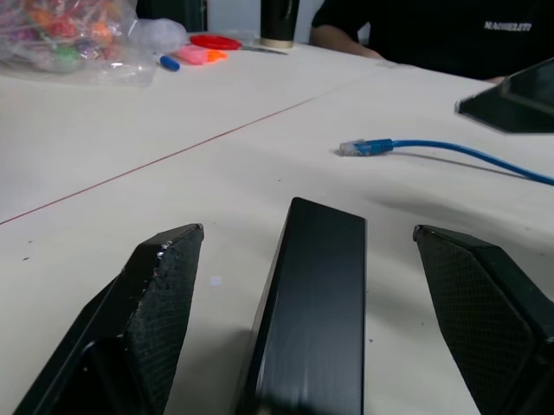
- Please report the distance between the lens and point [312, 244]. (in cm)
- 9.5 cm
- Please report the distance between the lens and the small black box seen at [310, 320]. (in cm)
- 7.5 cm
- Please report the distance between the lens and point [401, 196]. (in cm)
- 20.8 cm
- Please report the distance between the lens and point [161, 353]. (in cm)
- 7.0 cm
- Please report the distance between the lens and point [503, 27]. (in cm)
- 65.8 cm
